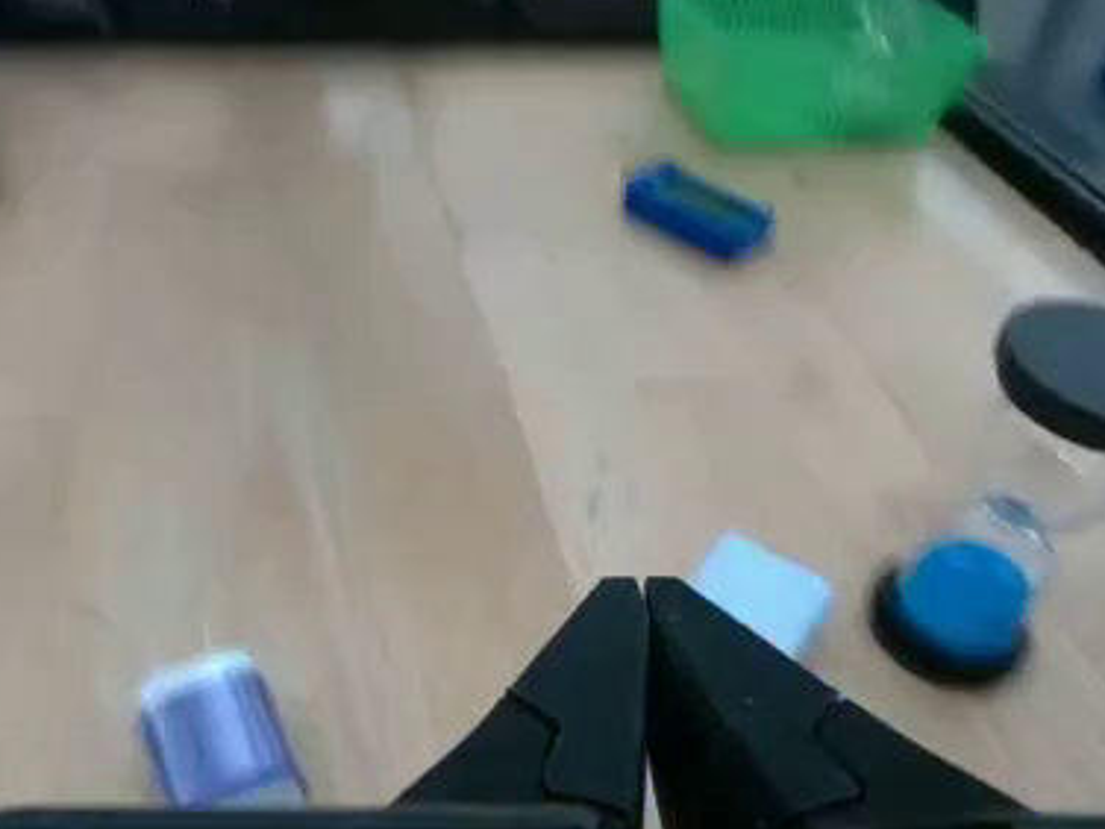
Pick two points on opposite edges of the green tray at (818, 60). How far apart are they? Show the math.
Actual span: about 16.4 cm
Edge pixels: (662, 58), (980, 58)
Apparent span = 980 - 662 = 318 px
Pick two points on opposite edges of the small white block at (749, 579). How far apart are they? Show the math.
Actual span: about 3.6 cm
Edge pixels: (709, 553), (819, 626)
Apparent span = sqrt((819 - 709)^2 + (626 - 553)^2) = 132 px
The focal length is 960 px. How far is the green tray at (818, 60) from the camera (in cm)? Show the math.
Depth = focal length * actual span / apparent span = 960 * 16.4 / 318 = 49.5 cm
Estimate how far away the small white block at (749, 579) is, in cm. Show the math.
Depth = focal length * actual span / apparent span = 960 * 3.6 / 132 = 26.2 cm
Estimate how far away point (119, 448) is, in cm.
30.1
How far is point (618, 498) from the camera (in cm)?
30.6
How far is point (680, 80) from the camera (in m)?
0.52
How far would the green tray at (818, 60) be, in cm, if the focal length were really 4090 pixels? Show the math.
Depth = focal length * actual span / apparent span = 4090 * 16.4 / 318 = 210.9 cm
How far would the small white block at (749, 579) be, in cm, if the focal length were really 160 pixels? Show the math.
Depth = focal length * actual span / apparent span = 160 * 3.6 / 132 = 4.4 cm
